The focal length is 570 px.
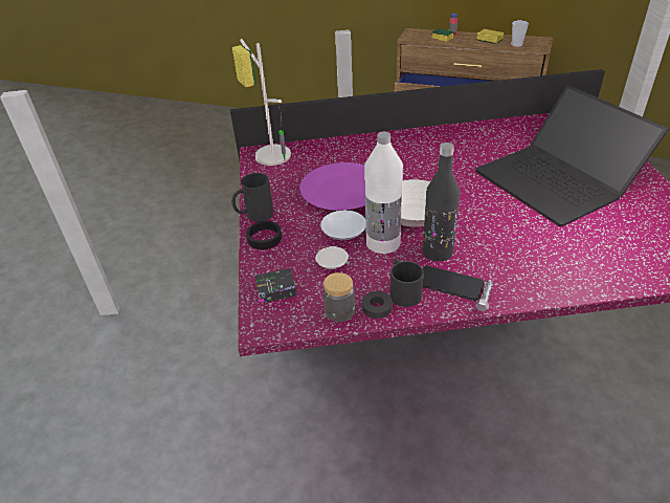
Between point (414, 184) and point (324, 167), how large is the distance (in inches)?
11.84

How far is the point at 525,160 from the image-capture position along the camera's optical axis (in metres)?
1.707

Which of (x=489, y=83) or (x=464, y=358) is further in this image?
(x=464, y=358)

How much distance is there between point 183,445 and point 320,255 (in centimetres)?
109.6

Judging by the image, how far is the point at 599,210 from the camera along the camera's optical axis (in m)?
1.528

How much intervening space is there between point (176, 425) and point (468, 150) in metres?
1.462

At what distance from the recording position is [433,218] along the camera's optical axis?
132.6 centimetres

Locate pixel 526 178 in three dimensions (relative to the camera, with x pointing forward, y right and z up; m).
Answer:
(1.637, 0.548, 0.209)

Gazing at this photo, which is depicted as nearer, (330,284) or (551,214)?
(330,284)

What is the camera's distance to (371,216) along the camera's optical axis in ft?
4.522

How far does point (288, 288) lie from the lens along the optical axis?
131.8 centimetres

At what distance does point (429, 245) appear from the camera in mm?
1384

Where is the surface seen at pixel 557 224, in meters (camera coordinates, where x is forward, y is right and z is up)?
(1.483, 0.577, 0.069)

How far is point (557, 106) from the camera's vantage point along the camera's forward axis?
171.8 cm

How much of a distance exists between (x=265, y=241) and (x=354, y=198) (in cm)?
31.0

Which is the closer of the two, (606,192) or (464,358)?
(606,192)

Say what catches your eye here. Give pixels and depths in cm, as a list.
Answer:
- mug (406, 290): 125.9 cm
- bottle (441, 209): 130.1 cm
- box (275, 285): 132.8 cm
- bowl (332, 258): 142.7 cm

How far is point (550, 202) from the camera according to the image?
154.4 cm
